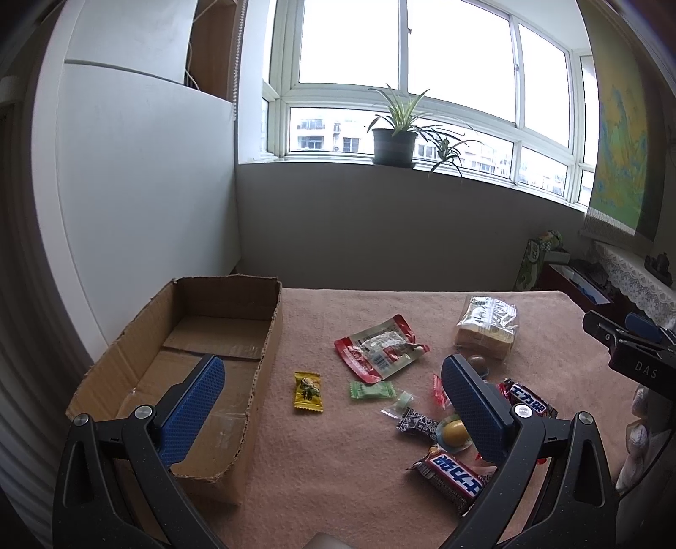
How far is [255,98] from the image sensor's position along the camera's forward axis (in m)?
0.756

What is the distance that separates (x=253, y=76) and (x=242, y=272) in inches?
28.51

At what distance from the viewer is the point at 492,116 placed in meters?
1.233

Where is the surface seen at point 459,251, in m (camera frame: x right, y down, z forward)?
(0.456, -0.104, 0.858)

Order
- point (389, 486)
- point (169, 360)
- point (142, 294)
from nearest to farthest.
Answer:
point (389, 486) → point (169, 360) → point (142, 294)

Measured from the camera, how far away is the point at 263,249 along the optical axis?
2.752ft

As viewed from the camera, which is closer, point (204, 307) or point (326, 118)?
point (204, 307)

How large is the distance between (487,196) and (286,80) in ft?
3.992

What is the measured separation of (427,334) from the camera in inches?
13.25

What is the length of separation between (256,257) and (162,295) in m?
0.574

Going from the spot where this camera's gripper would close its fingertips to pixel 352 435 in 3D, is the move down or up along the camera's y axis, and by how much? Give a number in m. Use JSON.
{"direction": "down", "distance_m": 0.103}

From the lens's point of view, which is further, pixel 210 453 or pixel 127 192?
pixel 127 192

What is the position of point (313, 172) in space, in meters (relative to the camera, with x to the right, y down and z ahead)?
(-0.059, -0.323, 0.731)

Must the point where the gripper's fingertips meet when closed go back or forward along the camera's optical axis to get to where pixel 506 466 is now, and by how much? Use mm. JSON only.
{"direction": "back", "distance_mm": 90}

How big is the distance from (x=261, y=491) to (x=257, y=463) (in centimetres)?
2.8

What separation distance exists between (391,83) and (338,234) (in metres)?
1.125

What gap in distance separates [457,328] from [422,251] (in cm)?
58.5

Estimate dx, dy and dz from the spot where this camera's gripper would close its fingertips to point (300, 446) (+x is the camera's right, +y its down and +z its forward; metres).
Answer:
(-0.028, 0.107, 0.059)

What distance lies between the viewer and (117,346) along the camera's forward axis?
7.75 inches

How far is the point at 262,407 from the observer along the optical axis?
21.6cm

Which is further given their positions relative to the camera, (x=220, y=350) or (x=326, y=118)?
(x=326, y=118)

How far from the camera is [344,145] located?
4.556ft

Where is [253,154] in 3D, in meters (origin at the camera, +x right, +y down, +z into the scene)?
(-0.297, -0.467, 0.853)

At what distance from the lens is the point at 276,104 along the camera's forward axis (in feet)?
3.895

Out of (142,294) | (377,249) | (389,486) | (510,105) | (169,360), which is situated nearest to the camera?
(389,486)

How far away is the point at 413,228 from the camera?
0.817 metres

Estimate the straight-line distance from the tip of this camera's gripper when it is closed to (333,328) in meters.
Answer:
0.214
